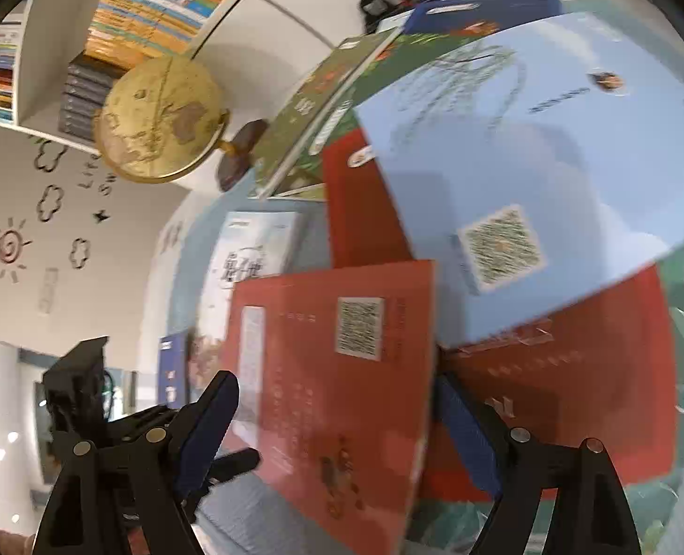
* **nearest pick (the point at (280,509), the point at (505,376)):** the point at (505,376)
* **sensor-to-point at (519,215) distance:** 0.10 metres
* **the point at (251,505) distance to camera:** 0.19 metres
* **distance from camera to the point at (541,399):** 0.08 metres
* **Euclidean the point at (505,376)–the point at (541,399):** 0.02 metres
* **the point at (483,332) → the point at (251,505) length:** 0.24 metres
